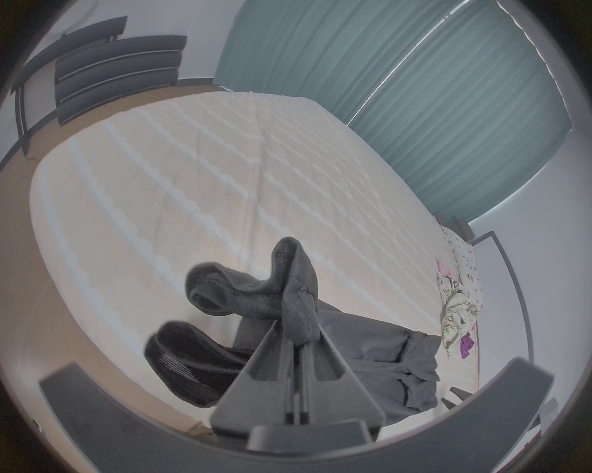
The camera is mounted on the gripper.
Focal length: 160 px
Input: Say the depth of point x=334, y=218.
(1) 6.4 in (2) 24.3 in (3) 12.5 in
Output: (3) 12.5 in
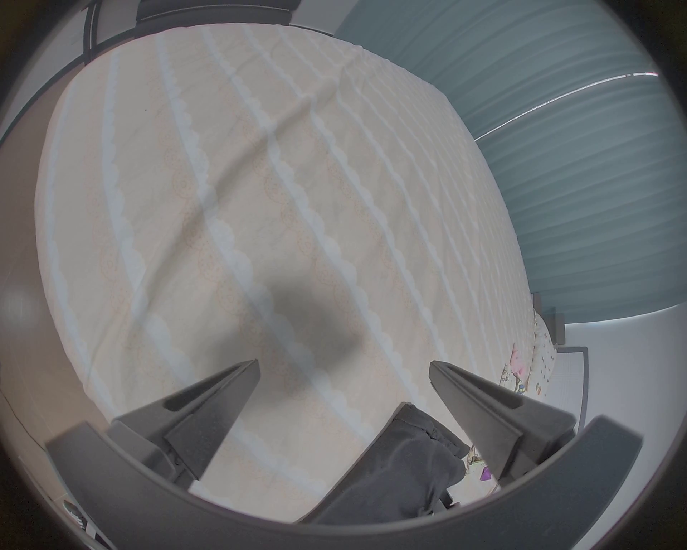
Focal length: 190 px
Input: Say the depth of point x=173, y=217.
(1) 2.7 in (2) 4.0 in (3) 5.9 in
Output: (2) 4.0 in
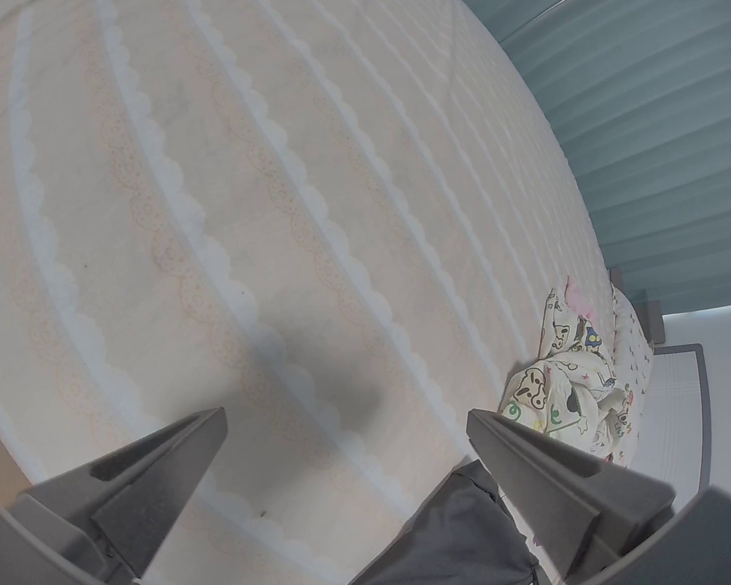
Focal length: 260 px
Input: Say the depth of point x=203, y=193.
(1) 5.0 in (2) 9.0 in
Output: (1) 5.0 in
